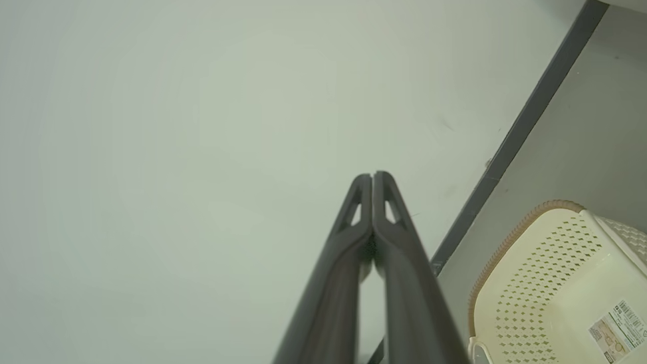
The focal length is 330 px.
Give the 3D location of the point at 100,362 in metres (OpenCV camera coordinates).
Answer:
(-0.708, 0.574, 1.114)

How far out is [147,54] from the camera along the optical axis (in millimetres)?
509

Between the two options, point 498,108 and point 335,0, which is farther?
point 498,108

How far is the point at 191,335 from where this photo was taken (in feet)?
3.451

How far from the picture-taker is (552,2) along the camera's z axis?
1.548 ft

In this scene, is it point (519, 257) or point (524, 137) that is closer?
point (519, 257)

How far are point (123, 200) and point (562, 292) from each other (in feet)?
2.638

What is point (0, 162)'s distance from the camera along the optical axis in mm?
598

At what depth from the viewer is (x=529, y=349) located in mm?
487

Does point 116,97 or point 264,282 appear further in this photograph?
point 264,282

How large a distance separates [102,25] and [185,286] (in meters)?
0.639

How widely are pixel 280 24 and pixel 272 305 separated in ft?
2.503

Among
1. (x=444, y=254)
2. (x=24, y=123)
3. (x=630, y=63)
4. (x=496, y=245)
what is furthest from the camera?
(x=444, y=254)

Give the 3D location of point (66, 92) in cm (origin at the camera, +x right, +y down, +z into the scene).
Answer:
(-39.6, -13.8, 53.4)

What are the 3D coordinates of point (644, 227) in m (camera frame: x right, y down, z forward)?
(0.429, 0.063, 0.390)

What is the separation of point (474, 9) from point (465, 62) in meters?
0.085

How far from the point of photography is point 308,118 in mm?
604

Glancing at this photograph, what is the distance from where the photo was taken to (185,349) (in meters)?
1.109

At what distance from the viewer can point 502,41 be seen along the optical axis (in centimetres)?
51.3

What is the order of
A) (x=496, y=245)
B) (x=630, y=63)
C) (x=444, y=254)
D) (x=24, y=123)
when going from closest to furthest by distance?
(x=630, y=63) → (x=24, y=123) → (x=496, y=245) → (x=444, y=254)

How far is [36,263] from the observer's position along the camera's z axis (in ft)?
2.535

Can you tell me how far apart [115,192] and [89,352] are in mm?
718

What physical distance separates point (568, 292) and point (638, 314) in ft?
0.357
